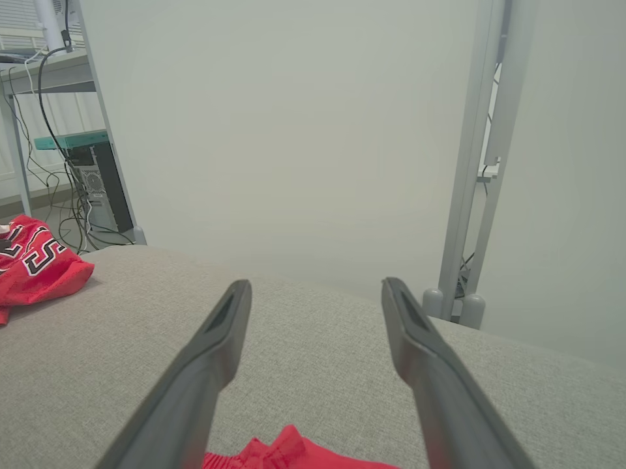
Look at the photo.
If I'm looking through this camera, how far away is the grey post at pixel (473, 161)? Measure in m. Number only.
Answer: 0.52
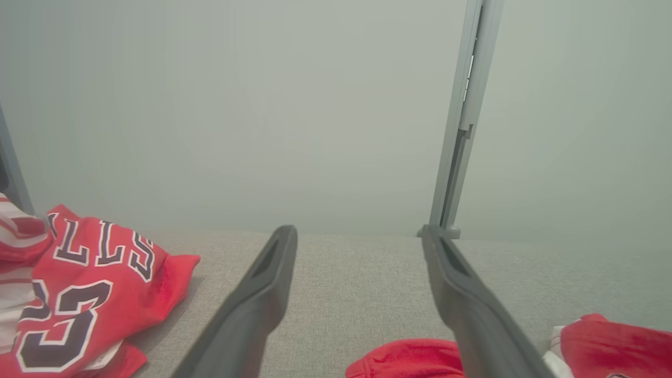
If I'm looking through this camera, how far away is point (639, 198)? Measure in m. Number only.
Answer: 0.74
